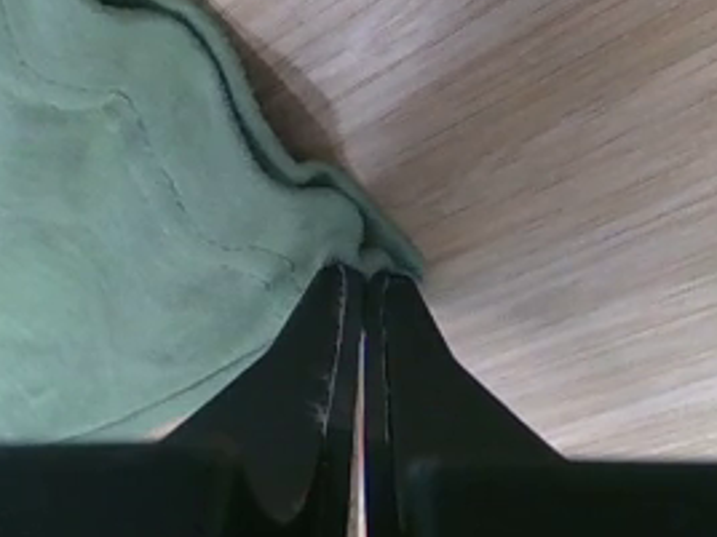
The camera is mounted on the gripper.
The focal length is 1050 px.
Weighing the point at column 103, row 44 against the point at column 346, row 394 for camera distance, the nearer is the point at column 346, row 394.
The distance separating the point at column 242, row 348 and the point at column 103, row 44 is roughly six centimetres.
The scene depth at the point at column 151, row 148 is fifteen centimetres.
The point at column 129, row 378 lies at roughly nineteen centimetres from the camera.
Looking through the camera, the point at column 560, row 276 is about fourteen centimetres away.
Comparing how far the point at column 322, row 428 and the point at column 242, row 348 are from the camera, the farther is the point at column 242, row 348.
The vector from the point at column 322, row 428 to the point at column 129, row 378 has a length of ten centimetres.
